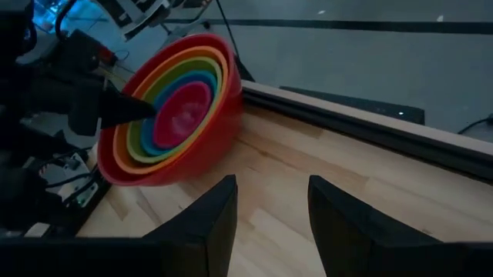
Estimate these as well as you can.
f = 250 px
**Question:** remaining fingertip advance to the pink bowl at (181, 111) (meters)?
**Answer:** 0.322 meters.

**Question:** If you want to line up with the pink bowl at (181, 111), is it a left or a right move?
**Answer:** Left.

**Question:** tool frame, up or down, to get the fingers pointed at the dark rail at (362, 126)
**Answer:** Down.

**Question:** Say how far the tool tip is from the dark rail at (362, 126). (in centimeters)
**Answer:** 22.4 centimeters.

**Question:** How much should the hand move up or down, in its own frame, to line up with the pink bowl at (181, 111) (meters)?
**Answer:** 0.050 meters down.

